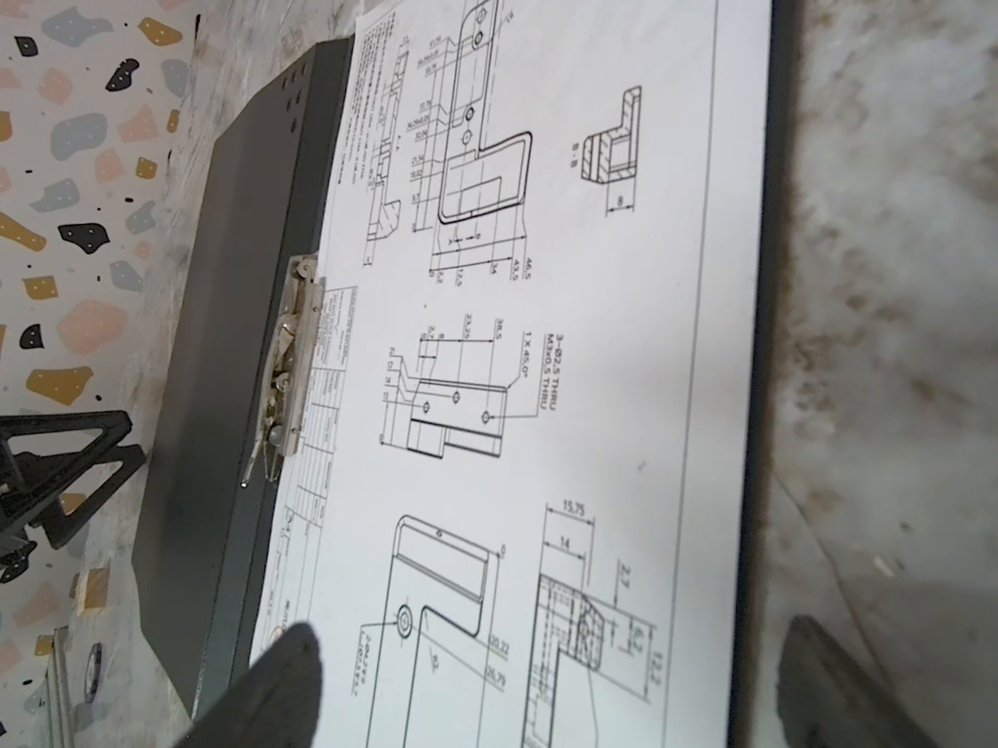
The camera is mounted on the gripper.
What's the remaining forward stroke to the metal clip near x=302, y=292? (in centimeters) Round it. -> Around 19 centimetres
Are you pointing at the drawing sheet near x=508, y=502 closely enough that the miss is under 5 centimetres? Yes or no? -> Yes
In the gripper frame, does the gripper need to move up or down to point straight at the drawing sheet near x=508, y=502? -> Down
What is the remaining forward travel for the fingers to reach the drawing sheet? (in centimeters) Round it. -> Around 5 centimetres
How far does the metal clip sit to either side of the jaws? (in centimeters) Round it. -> Left 11 centimetres
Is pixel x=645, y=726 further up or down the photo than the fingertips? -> Down
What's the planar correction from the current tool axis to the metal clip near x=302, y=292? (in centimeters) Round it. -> Left 11 centimetres; down 3 centimetres
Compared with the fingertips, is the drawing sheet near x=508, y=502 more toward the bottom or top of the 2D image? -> Top
